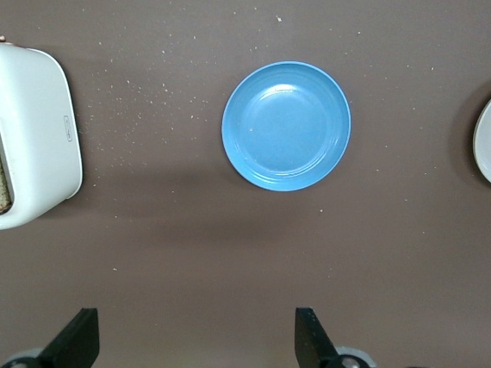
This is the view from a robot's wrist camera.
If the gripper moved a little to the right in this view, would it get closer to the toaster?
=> no
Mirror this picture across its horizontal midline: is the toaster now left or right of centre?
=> left
